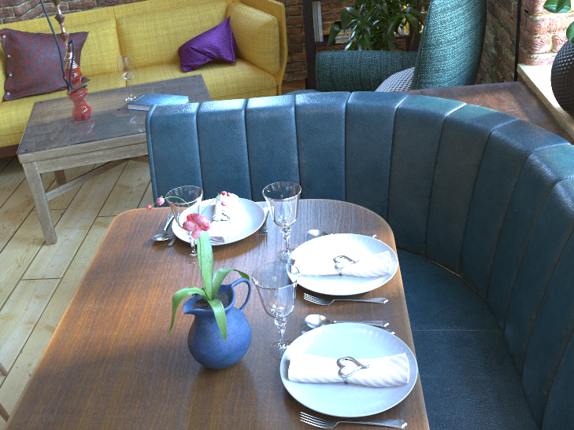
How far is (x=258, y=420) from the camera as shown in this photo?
4.40ft

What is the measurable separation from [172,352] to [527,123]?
3.92 feet

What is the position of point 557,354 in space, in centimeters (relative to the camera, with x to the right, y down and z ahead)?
(58, 30, 158)

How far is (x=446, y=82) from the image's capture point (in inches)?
99.1

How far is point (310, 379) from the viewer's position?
4.60ft

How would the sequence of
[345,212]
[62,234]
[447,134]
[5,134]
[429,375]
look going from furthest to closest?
[5,134] → [62,234] → [447,134] → [345,212] → [429,375]

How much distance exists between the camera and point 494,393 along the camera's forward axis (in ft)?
5.82

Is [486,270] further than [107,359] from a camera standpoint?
Yes

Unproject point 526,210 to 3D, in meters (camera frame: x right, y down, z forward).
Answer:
(0.61, -0.01, 1.85)

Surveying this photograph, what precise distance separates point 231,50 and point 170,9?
594 millimetres

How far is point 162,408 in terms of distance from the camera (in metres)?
1.38

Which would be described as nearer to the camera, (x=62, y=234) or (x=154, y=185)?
(x=154, y=185)

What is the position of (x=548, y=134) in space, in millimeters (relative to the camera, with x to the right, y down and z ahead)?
(706, -220, 1953)

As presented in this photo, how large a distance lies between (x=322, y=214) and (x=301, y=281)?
1.14 feet

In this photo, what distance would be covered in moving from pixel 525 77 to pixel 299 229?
3.37 ft

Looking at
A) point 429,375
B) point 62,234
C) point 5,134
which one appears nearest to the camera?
point 429,375

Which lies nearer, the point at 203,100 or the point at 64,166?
the point at 64,166

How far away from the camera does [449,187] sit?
2.16m

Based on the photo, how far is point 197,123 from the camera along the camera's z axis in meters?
2.37

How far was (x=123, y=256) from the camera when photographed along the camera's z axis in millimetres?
1892

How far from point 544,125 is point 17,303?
7.06 feet

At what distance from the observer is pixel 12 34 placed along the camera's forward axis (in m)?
4.01

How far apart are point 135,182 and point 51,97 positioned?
83 centimetres
